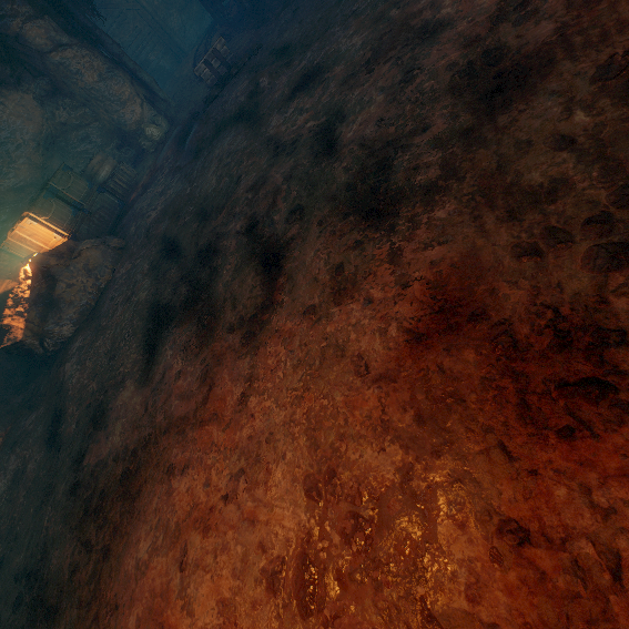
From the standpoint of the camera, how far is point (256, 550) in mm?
2575

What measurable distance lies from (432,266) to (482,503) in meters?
1.58

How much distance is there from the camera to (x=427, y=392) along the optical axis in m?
2.36

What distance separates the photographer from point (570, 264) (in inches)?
82.5

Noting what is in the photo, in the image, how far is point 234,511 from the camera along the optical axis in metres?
2.84

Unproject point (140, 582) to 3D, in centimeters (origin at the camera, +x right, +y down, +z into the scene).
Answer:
(-154, 236, 316)

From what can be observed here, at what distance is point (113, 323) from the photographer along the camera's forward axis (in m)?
6.38

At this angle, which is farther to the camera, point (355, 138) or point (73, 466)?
point (73, 466)

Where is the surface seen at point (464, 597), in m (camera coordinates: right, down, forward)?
(0.73, 1.38, 1.80)

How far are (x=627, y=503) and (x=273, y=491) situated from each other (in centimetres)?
207

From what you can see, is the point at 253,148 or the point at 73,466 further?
the point at 253,148

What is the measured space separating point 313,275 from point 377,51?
376cm

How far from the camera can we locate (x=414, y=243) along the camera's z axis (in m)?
2.96

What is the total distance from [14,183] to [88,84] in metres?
3.66

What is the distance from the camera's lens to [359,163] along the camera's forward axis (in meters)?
4.06

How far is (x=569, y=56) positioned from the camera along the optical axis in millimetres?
2859

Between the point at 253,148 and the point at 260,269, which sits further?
the point at 253,148

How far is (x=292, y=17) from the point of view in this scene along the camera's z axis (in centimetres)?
872

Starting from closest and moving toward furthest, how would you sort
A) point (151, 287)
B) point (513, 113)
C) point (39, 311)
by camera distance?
point (513, 113)
point (151, 287)
point (39, 311)

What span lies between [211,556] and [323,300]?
7.38 feet

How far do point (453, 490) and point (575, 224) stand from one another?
1.72 meters

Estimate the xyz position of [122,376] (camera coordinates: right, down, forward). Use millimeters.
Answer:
(-2816, 904, 5145)

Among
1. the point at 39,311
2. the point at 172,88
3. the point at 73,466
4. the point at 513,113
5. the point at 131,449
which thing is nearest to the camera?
the point at 513,113
